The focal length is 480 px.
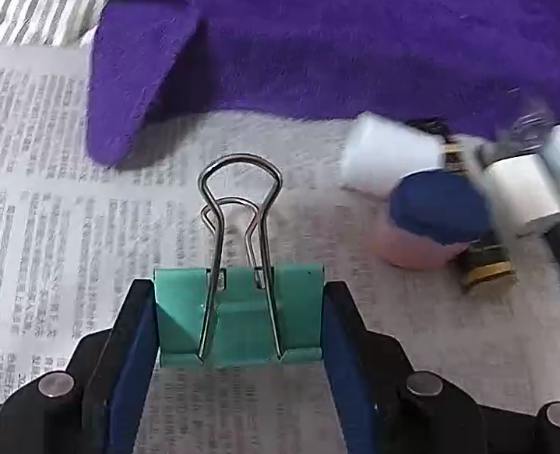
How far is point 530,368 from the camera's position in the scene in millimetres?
159

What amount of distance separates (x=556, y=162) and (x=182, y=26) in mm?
177

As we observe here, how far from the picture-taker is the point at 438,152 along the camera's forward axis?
0.164 metres

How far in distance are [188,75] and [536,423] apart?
15.3 cm

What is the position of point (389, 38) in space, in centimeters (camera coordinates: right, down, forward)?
(5.8, -9.5, 22.7)

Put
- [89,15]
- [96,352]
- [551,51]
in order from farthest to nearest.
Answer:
[551,51] > [89,15] > [96,352]

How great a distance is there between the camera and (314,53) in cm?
16.8

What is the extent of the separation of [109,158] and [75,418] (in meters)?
0.101

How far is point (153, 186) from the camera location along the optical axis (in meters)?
0.164

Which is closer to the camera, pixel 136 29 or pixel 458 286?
pixel 136 29

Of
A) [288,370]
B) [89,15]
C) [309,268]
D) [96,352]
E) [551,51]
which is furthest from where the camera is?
[551,51]

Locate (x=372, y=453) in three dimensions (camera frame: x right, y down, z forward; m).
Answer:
(0.016, 0.037, 0.071)

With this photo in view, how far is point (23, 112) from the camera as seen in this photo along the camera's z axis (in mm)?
164

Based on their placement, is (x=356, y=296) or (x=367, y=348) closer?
(x=367, y=348)

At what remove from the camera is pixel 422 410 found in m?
0.074

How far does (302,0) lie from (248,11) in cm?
3.3

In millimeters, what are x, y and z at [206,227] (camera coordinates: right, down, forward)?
(-25, 0, 161)

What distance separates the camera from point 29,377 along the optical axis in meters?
0.122

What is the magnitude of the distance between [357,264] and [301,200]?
31 mm

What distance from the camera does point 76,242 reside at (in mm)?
147

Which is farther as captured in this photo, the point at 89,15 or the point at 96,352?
the point at 89,15

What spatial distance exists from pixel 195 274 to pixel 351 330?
39 millimetres

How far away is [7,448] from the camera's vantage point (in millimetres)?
58
